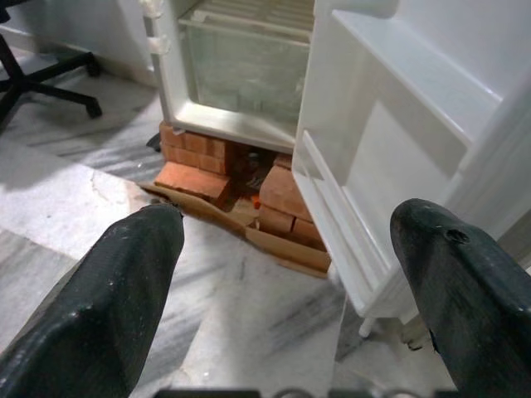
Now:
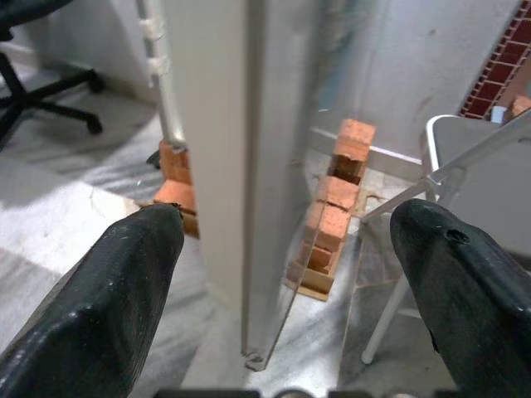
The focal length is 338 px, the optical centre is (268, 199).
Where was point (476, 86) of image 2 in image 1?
hidden
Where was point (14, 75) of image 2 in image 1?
[12, 59]
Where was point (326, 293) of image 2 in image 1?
[325, 270]
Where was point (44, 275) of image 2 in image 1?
[49, 255]
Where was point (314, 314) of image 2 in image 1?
[312, 291]
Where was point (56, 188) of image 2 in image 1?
[57, 171]
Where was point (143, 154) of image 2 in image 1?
[143, 137]
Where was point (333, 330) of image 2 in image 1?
[332, 305]
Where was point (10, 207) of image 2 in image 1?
[12, 189]
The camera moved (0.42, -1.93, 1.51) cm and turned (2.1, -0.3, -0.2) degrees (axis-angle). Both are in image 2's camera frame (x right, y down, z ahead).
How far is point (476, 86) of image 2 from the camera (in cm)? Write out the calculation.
In image 1: hidden, so can't triangulate
Depth by eye ≈ 86.7 cm
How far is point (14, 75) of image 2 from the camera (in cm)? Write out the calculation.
In image 1: (12, 59)
Lens distortion: small
Without the rotation = (12, 59) rotated by (-2.1, 0.3, 0.2) degrees = (19, 73)
Shift in x = 19 − 14 = 5 px, too small to triangulate
Depth by eye ≈ 116.3 cm
